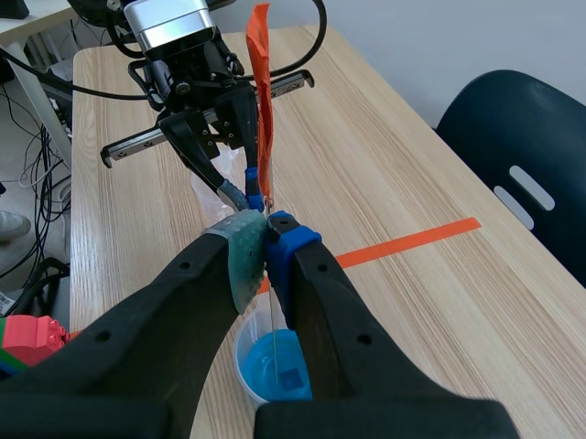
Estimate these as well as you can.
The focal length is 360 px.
From where the picture was taken, the point at [475, 249] is about 19 in away.
From where the picture was taken, the point at [431, 333] is about 16 in away.
The Euclidean distance from the point at [95, 181] to the point at [431, 333] measures 20 in.
The additional distance from the camera to the point at [6, 140], beyond the point at [179, 101], is 53 in.
Measured from the camera, the point at [95, 181] is 21 in away.
Along the camera's viewing axis, the point at [148, 175] is 21 in out.
The point at [228, 340] and the point at [148, 175] sit about 11 in from each other.
